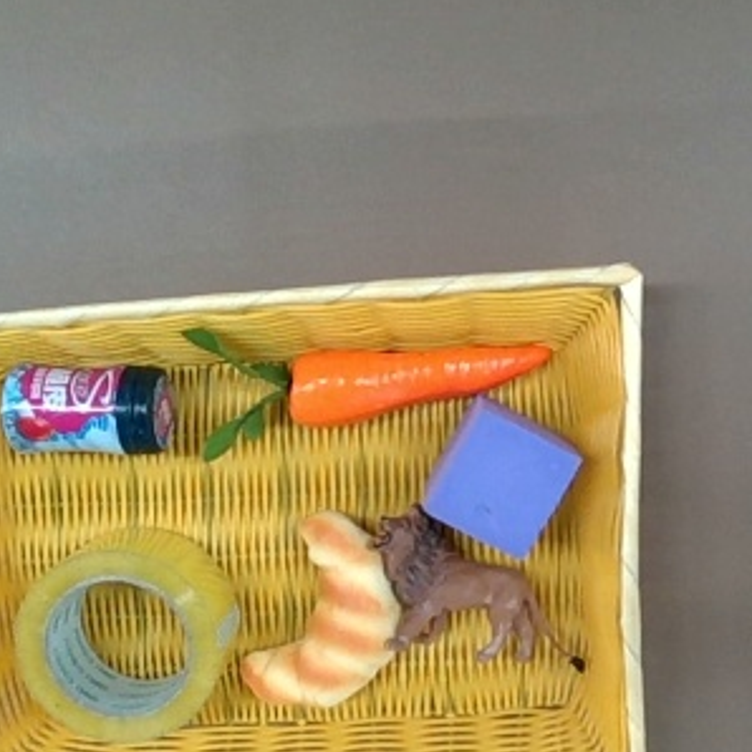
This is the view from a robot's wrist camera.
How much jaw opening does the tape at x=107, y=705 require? 12.0cm.
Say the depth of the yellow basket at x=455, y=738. 56.9cm.
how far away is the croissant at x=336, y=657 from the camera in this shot 54.4cm.
